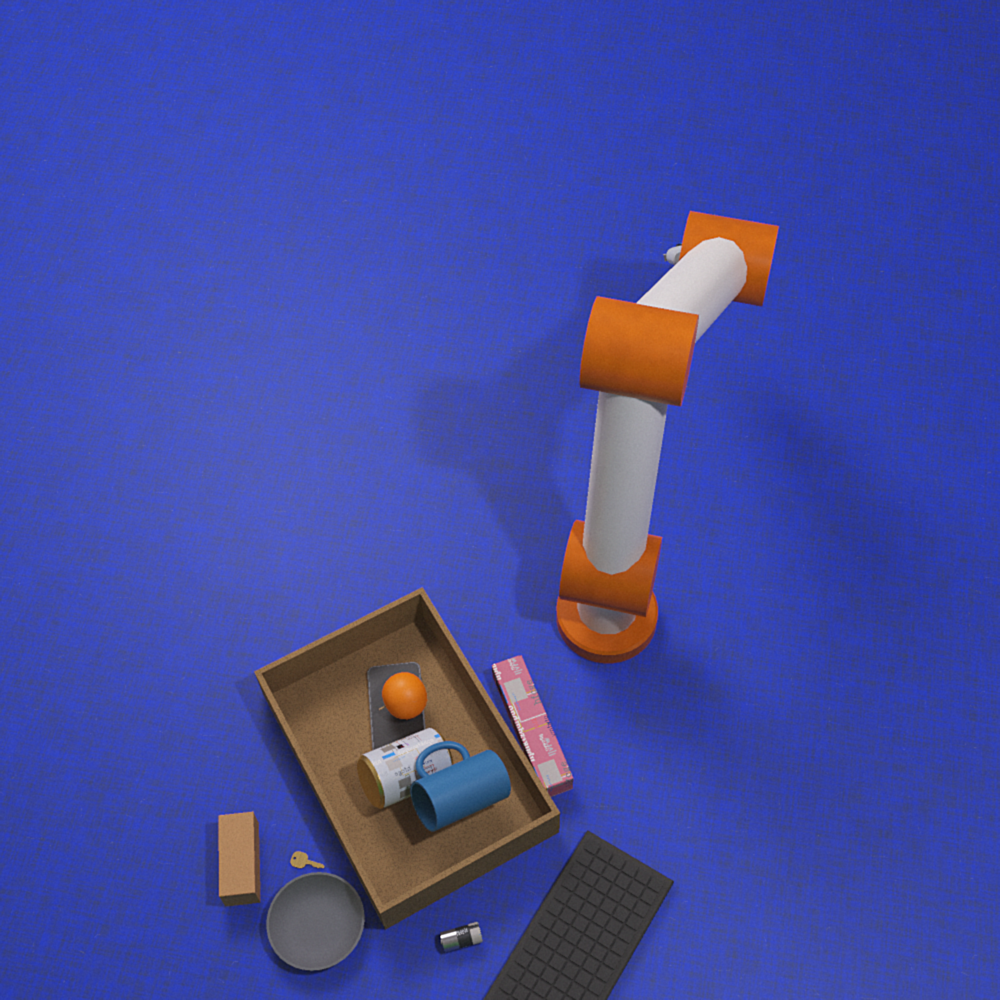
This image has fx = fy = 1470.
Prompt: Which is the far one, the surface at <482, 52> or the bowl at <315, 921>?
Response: surface at <482, 52>

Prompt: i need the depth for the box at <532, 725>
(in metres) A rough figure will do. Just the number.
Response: 2.0

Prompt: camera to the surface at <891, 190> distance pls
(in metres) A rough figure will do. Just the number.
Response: 2.5

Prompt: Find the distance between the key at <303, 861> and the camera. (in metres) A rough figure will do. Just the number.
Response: 1.9

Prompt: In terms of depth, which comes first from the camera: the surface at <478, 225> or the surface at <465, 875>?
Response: surface at <465, 875>

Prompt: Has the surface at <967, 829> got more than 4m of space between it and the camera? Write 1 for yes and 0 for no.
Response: 0

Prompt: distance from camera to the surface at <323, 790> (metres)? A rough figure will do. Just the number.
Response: 2.0

